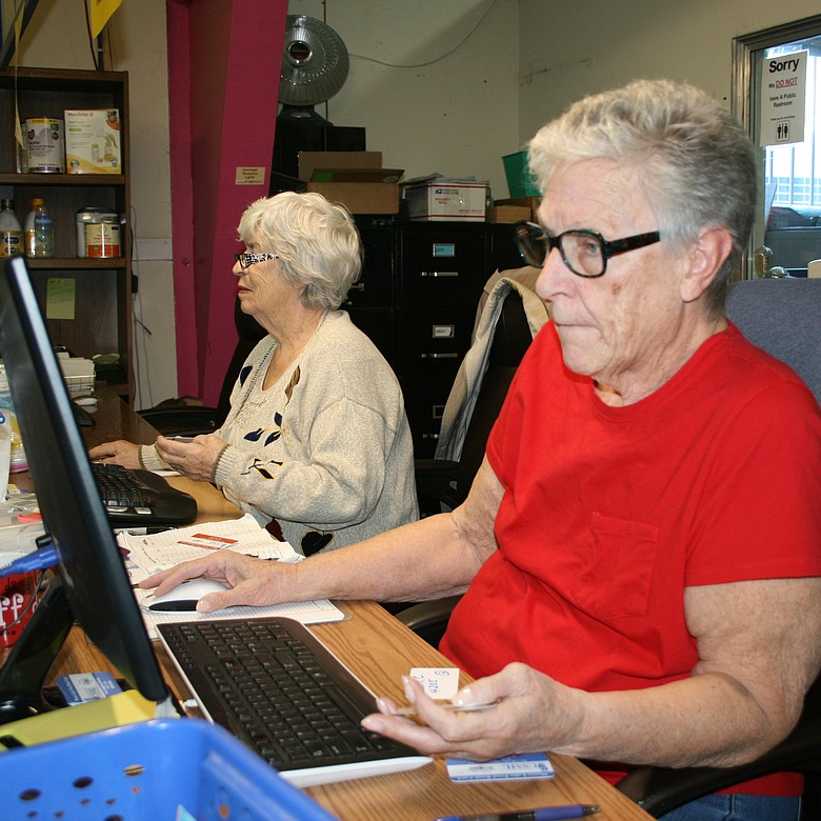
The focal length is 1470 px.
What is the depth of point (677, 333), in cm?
130.7
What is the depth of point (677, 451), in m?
1.271
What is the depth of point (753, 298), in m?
1.403
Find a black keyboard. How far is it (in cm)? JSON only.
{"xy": [284, 697], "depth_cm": 114.7}
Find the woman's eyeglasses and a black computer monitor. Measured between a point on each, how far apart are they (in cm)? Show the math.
Woman's eyeglasses: at (576, 247), depth ≈ 128.8 cm
Black computer monitor: at (66, 485), depth ≈ 93.9 cm
Offset in the image plane ≈ 40.4 cm
Depth offset = 128.8 − 93.9 = 34.9 cm
Total distance = √(offset in the image plane² + depth offset²) = √(40.4² + 34.9²) = 53.4 cm
